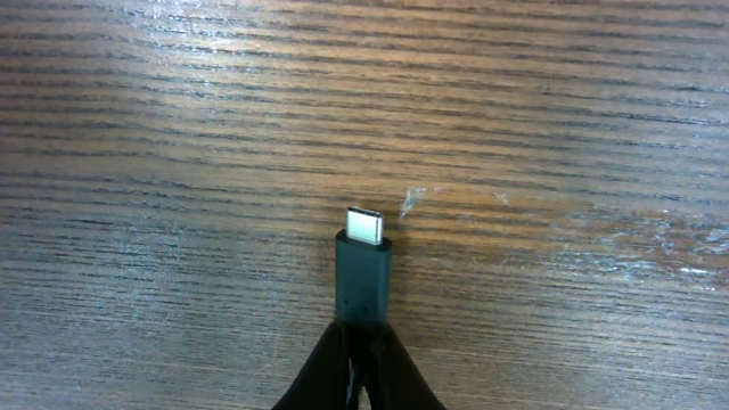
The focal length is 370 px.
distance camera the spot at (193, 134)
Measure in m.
The distance from the camera to the spot at (193, 134) is 0.080 metres.
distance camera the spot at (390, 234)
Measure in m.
The distance from the camera to the spot at (390, 234) is 0.086 metres.
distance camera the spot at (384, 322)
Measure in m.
The distance from the camera to the spot at (384, 322) is 0.087 metres.
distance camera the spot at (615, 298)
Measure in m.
The distance from the camera to the spot at (615, 298) is 0.088 metres.
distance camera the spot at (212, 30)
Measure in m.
The distance from the camera to the spot at (212, 30) is 0.072 metres.
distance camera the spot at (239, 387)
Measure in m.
The distance from the camera to the spot at (239, 387) is 0.108 metres.
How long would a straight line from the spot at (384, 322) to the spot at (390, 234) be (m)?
The spot at (390, 234) lies at a distance from the spot at (384, 322) of about 0.021 metres.
